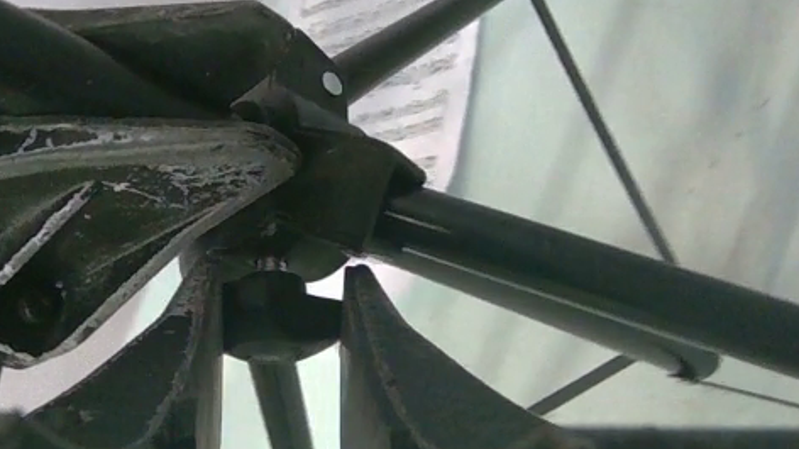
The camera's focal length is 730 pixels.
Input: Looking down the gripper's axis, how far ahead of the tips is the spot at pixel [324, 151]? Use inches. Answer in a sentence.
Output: The gripper's remaining advance to be level with the spot at pixel [324, 151] is 0.3 inches.
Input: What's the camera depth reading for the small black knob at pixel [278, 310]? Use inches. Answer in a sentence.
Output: The range from the camera to the small black knob at pixel [278, 310] is 5.4 inches.
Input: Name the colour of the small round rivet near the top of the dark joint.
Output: The small round rivet is white.
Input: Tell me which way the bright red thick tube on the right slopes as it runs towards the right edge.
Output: It slopes downwards, but it's dark, not bright red.
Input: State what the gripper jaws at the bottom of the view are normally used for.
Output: Grasping and holding objects.
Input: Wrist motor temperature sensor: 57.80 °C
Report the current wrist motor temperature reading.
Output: The wrist motor temperature reads 57.80 °C.
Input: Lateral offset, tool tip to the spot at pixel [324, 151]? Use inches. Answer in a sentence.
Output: The lateral shift required before the jaws line up with the spot at pixel [324, 151] is 0.3 inches to the right.
